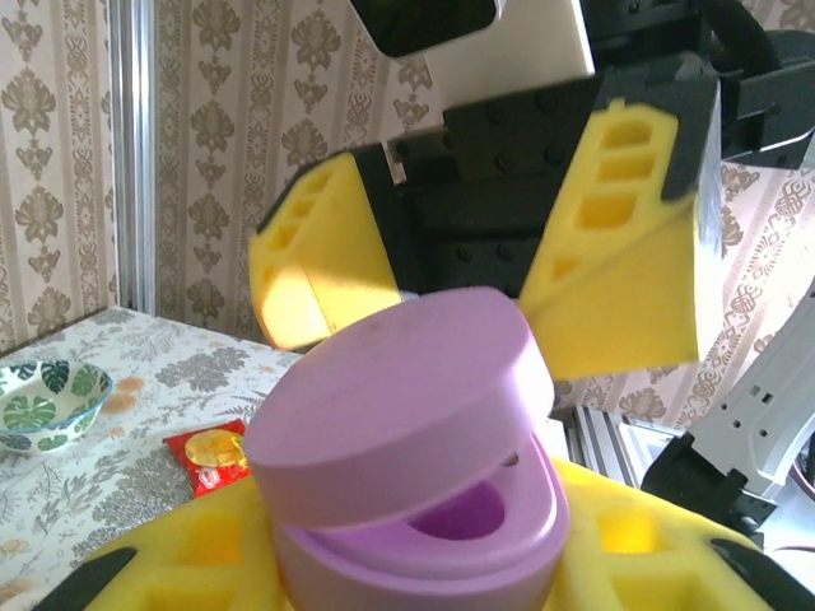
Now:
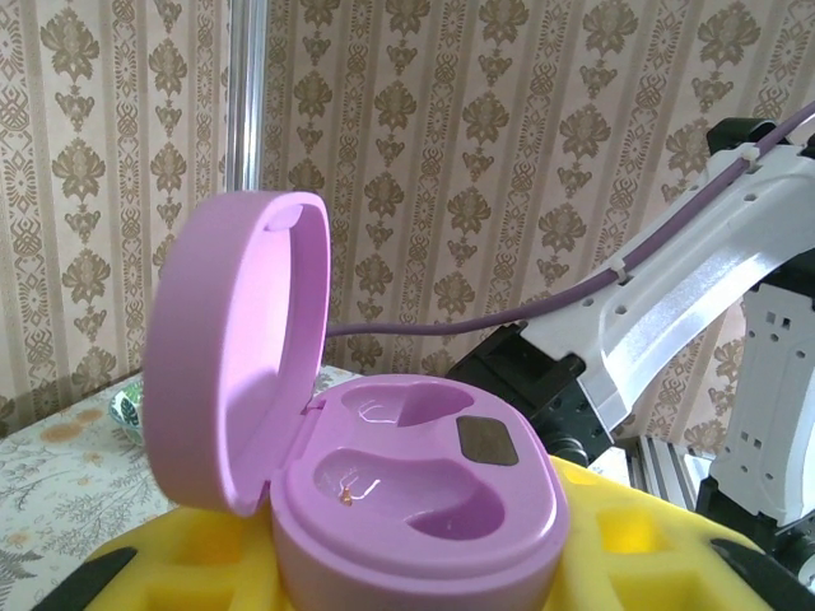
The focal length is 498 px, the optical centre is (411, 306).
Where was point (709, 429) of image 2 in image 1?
[643, 397]
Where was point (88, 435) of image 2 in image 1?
out of view
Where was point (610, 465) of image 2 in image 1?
[548, 436]
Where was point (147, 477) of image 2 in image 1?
[7, 491]
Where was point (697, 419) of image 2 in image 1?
[632, 387]
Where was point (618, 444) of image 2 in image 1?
[555, 416]
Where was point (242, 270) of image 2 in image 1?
moved
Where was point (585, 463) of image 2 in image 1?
hidden
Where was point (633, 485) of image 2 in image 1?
[571, 459]
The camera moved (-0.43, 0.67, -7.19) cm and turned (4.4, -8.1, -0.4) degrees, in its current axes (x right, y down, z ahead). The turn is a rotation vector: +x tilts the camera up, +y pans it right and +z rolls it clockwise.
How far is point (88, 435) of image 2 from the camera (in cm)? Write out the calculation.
Match in image 1: out of view, so can't triangulate
Estimated depth ≈ 58.1 cm
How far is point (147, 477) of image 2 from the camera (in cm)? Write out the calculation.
Match in image 1: (7, 491)
Lens distortion: small
With the camera's turn undone = (7, 491) rotated by (-4.4, 8.1, 0.4) degrees = (101, 513)
Shift in x = 101 − 147 = -46 px
Pixels from centre = 101 − 411 = -310 px
Depth = (focal length × move right − pixels from centre × move ahead) ÷ shift = (498 × (-0.43) − (-310) × (-7.19)) ÷ (-46) = (-214.14 − 2228.9) ÷ (-46) = -2443.04 ÷ (-46) = 53.1 cm
